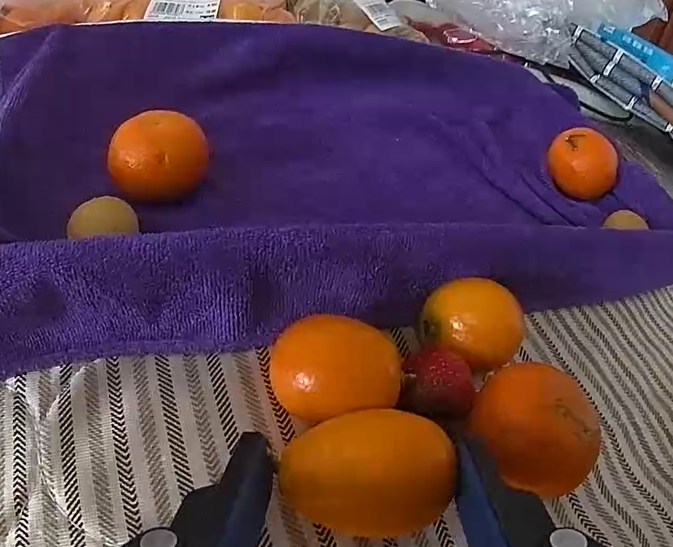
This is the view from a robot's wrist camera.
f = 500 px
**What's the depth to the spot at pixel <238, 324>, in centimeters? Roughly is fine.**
15 cm

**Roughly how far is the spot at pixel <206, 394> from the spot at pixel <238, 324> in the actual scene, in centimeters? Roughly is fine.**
2 cm

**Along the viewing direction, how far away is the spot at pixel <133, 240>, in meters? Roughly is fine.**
0.13 m

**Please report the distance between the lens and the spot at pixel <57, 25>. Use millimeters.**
235 mm

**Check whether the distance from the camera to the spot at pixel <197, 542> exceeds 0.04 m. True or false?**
true

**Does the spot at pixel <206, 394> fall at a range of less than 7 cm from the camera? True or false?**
false

